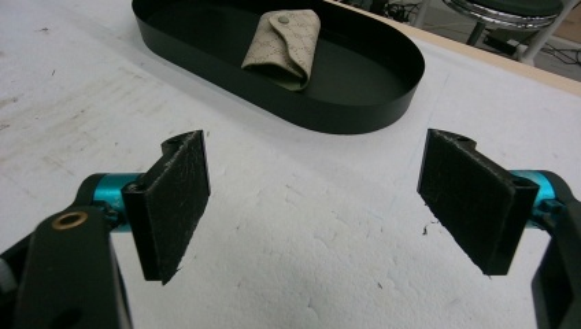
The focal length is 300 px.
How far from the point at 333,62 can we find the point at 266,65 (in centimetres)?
7.2

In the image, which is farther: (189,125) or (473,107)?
(473,107)

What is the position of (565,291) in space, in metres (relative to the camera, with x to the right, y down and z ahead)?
(0.057, 0.026, 0.061)

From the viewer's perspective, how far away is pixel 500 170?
0.08 m

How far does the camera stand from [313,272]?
6.43 inches

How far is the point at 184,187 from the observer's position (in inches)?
3.46

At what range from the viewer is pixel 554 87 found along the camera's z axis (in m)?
0.33

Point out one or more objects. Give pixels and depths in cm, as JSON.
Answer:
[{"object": "beige patterned pouch", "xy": [285, 40], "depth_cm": 26.0}, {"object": "black oval tray", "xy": [206, 58], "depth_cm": 24.5}]

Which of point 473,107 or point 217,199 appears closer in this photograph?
point 217,199

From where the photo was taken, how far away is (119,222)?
0.08 m

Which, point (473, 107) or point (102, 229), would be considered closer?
point (102, 229)

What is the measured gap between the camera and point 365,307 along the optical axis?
15.4 centimetres

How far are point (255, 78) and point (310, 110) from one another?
0.161 ft

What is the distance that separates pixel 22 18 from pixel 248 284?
0.37m

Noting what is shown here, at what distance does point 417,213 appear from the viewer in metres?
0.19

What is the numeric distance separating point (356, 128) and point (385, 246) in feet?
0.30

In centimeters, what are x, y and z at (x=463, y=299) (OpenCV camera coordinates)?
(9.4, 7.3, 16.0)

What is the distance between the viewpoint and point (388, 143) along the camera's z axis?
0.765 feet
